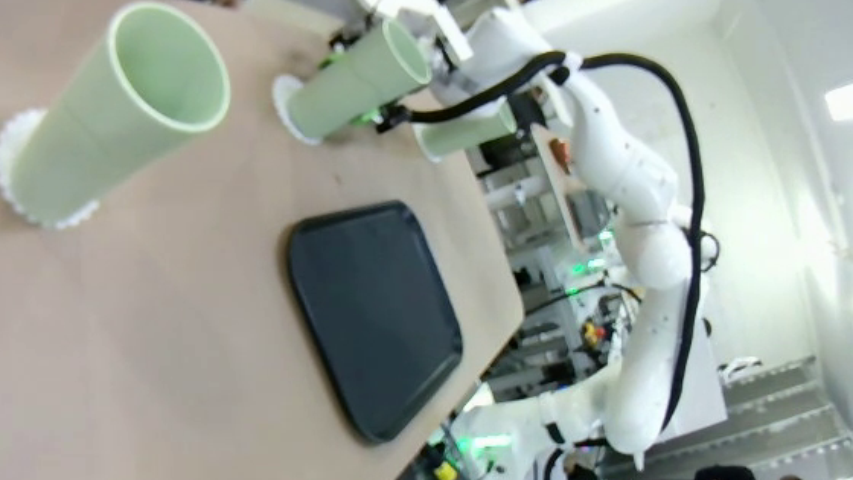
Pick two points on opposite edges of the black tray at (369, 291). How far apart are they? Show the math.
Actual span ≈ 26.2 cm
Edges: (340, 213), (417, 410)
Span in pixels = √((417 - 340)² + (410 - 213)²) = 212 px
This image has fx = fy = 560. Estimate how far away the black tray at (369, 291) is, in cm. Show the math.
Depth = focal length × actual span / span in pixels = 560 × 26.2 / 212 = 69.2 cm
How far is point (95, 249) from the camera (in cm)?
37.0
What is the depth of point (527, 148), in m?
2.94
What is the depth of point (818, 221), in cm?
345.2
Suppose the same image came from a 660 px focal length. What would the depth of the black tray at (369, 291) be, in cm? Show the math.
Depth = focal length × actual span / span in pixels = 660 × 26.2 / 212 = 81.6 cm
